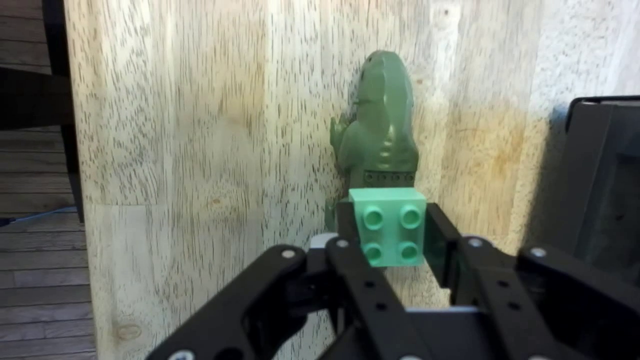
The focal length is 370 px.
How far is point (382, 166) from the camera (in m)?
0.195
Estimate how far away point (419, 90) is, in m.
0.249
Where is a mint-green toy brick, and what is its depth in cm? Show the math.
Location: (390, 208)
Opposite edges: (387, 187), (387, 266)
Apparent size = 266 - 187 = 79 px
True size ~ 3.6 cm
Distance from the camera = focal length * true size / apparent size = 370 * 3.6 / 79 = 16.9 cm
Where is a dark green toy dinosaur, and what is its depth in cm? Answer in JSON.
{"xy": [372, 140], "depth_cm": 19.6}
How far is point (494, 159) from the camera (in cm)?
27.4
